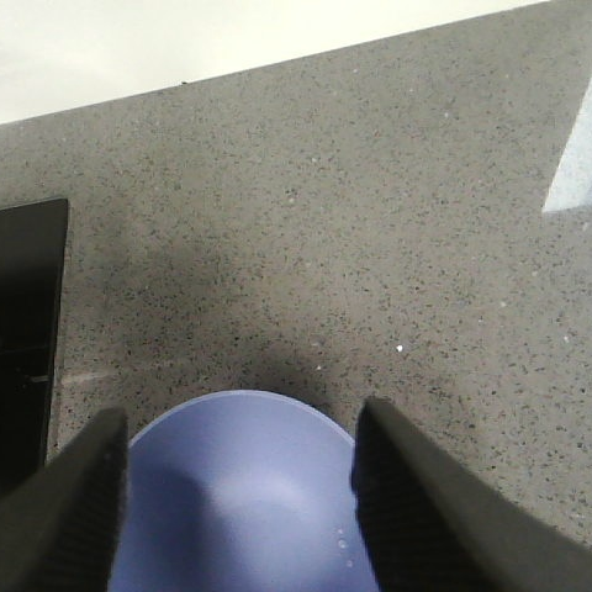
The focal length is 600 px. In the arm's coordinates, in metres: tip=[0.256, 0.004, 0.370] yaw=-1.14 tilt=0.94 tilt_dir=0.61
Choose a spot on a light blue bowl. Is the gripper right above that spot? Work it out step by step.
Light blue bowl: at (243, 500)
Going straight down, the gripper lands at: (358, 575)
Gap right in the picture ≈ -0.061 m
Gap up in the picture ≈ 0.042 m
Picture right, in the arm's axes = (cos(yaw), sin(yaw)) = (cos(-1.14), sin(-1.14)) = (0.418, -0.909)
Picture up, in the arm's axes = (-sin(yaw), cos(yaw)) = (0.909, 0.418)
Move = gap right * picture right + gap up * picture up = -0.061 * (0.418, -0.909) + 0.042 * (0.909, 0.418) = (0.013, 0.073) m
Goal = tip + move = (0.256, 0.004) + (0.013, 0.073) = (0.269, 0.077) m
Length of the move = sqrt(0.013^2 + 0.073^2) = 0.074 m
Lined up (within 0.02 m)? 0.074 >= 0.02, so no
